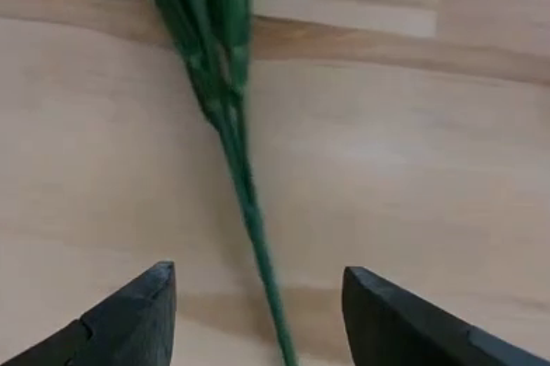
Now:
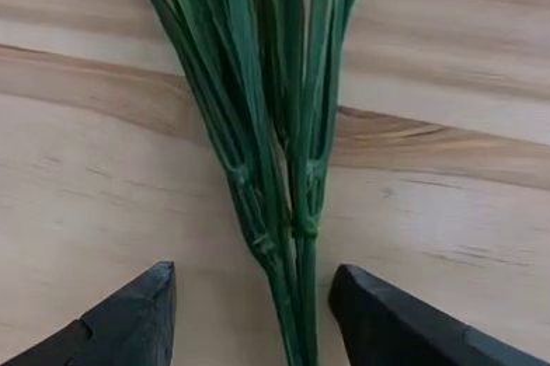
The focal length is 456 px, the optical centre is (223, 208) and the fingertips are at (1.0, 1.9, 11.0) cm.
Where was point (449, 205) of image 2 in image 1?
[335, 77]
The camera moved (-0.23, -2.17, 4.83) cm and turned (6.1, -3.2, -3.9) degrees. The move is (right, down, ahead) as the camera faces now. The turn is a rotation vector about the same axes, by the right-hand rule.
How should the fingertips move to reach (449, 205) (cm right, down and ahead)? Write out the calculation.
Same point in image 1: (335, 77)
Lens distortion: small
With the camera's turn undone = (335, 77) rotated by (-6.1, 3.2, 3.9) degrees = (366, 135)
Parallax in x = 366 - 449 = -83 px
Pixels from centre = 366 - 223 = 143 px
Depth = (focal length * move right - pixels from centre * move ahead) / parallax = (456 * (-0.23) - 143 * 4.83) / (-83) = (-104.88 - 690.69) / (-83) = -795.57 / (-83) = 9.6 cm
Right of the camera = (x - centre x) * depth / focal length = (449 - 223) * 9.6 / 456 = 4.8 cm
Down from the camera = (y - centre y) * depth / focal length = (205 - 208) * 9.6 / 456 = -0.1 cm
Offset = (right, down, depth) - fingertips = (4.8, -0.1, 9.6) - (1.0, 1.9, 11.0) = (3.8, -2.0, -1.4) cm
Between the fingers? no
